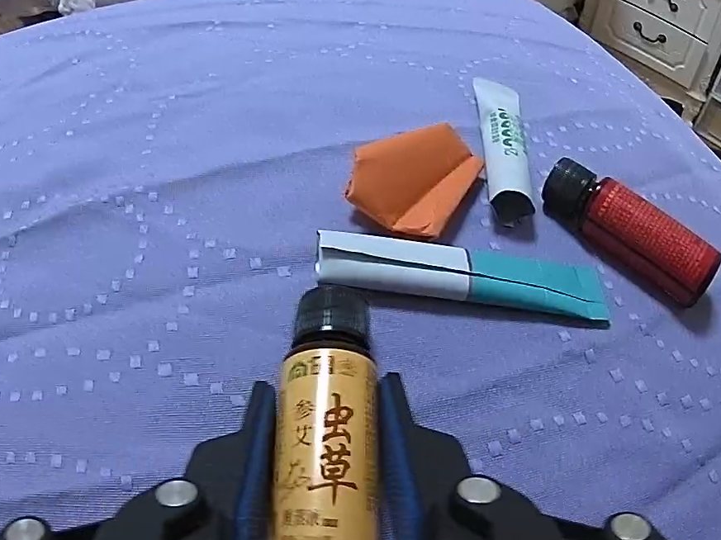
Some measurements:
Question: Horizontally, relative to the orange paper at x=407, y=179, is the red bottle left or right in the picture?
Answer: right

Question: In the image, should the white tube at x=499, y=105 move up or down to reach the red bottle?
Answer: down

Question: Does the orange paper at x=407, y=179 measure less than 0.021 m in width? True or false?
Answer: false

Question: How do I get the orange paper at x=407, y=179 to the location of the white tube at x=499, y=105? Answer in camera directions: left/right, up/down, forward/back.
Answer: right by 0.049 m, up by 0.043 m and forward by 0.042 m

